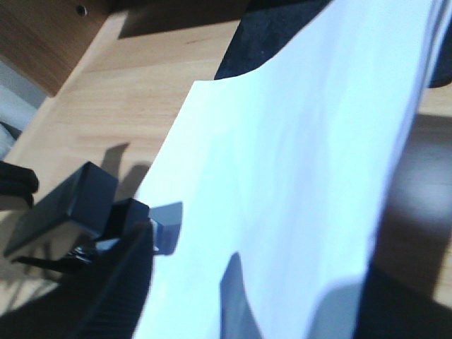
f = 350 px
[request] How far is the paper near column 278, row 155 from the end of the gripper fingers, in mm?
[reply] The paper near column 278, row 155 is 79 mm away.
